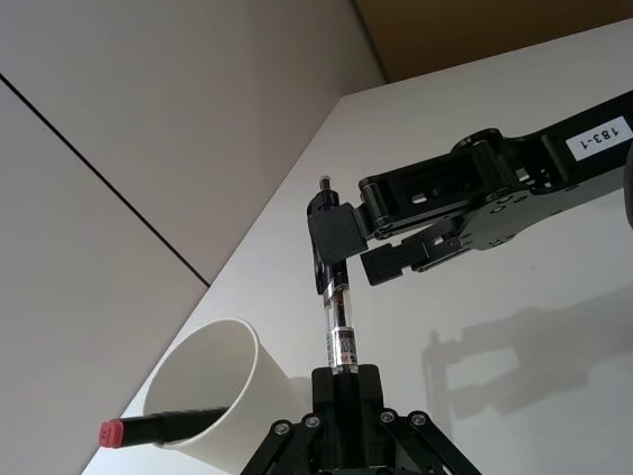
- Which one is closer up, the spot at pixel <187, 161> or the white paper cup?
= white paper cup
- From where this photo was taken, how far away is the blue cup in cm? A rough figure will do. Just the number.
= Not found.
- Where in the image do you see a red-capped marker, and how far from the camera (in cm)?
= <151, 429>, 25 cm
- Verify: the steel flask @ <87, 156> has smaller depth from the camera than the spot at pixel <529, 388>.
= Not visible.
- Can the camera see the slim pen right now?
= Yes.
